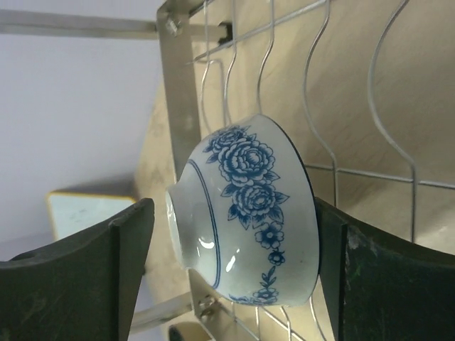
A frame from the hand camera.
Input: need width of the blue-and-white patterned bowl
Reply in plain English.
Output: The breadth of the blue-and-white patterned bowl is about 6.5 cm.
